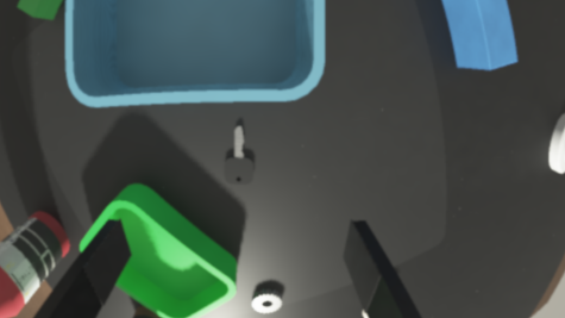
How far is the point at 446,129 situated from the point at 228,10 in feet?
0.716

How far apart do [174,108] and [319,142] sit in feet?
0.384

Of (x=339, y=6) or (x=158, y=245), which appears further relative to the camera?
(x=158, y=245)

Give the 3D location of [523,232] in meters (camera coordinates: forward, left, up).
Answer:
(0.306, -0.410, -0.127)

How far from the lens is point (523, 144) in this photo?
24.5cm

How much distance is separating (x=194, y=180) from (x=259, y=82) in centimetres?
9.6

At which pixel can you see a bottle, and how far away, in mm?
[12,272], 129 mm

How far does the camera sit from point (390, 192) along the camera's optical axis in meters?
0.235

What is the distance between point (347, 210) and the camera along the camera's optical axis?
0.236 meters

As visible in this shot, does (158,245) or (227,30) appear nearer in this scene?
(227,30)

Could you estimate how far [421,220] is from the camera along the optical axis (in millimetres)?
253

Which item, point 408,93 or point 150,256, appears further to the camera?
point 150,256

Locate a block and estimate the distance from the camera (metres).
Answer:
(474,2), 0.146 metres

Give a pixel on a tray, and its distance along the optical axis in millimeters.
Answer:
[163,262], 233 millimeters

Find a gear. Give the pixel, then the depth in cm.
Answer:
(267, 304), 26.4 cm

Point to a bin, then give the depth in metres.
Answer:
[194, 17], 0.165 metres

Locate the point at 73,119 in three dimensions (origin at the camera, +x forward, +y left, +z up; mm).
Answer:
(179, 183, 33)

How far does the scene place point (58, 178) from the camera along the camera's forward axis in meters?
0.194

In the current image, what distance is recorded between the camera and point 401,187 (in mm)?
235

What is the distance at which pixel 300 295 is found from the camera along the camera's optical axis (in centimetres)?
26.9

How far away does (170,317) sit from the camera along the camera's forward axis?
225mm

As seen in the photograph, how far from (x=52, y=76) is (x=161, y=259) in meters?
0.204

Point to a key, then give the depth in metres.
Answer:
(238, 163), 0.206 metres
